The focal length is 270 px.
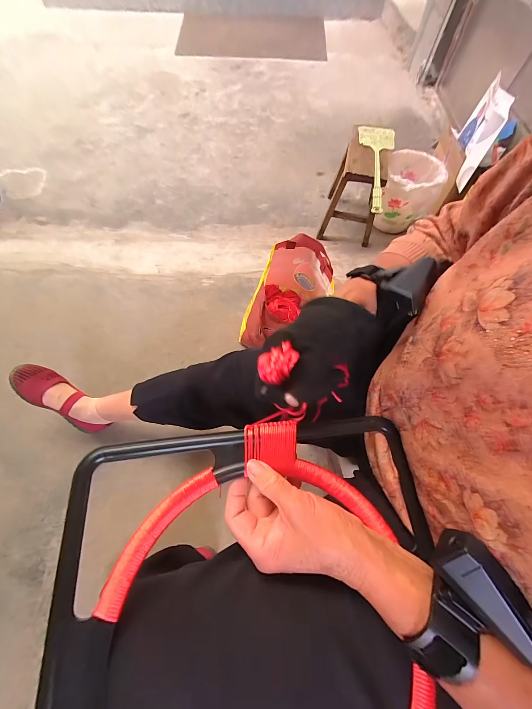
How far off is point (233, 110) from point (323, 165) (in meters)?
0.75

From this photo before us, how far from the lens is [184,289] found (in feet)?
3.32

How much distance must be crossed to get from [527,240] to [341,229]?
1.09m

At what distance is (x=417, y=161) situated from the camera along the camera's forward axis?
3.357 feet

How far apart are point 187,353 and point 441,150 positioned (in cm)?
128.1

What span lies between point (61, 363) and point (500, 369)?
44.75 inches

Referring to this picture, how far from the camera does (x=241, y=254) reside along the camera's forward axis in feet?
3.65

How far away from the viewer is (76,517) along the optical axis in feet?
0.77

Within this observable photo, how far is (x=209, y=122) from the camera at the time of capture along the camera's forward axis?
1.50 meters

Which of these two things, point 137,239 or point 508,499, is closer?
point 508,499

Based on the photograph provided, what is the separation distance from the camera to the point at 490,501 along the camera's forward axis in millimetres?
190

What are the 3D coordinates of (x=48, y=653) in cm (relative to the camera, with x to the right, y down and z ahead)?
(-15.3, 21.1, 19.3)

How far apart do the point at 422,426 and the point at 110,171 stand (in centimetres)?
169.8

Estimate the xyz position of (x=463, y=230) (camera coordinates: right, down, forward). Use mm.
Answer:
(208, -131, 288)

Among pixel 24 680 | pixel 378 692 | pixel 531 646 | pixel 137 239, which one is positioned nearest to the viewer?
pixel 531 646

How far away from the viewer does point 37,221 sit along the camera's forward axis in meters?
1.20

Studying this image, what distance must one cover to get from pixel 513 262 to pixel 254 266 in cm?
95.3

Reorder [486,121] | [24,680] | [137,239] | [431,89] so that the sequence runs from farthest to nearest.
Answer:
[431,89], [137,239], [486,121], [24,680]

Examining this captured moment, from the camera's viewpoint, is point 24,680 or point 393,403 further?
point 24,680

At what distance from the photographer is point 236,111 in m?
1.56

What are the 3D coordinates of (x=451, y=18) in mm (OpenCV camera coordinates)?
(864, -1564, 1273)

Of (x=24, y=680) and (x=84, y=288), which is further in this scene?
(x=84, y=288)

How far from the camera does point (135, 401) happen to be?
0.61m
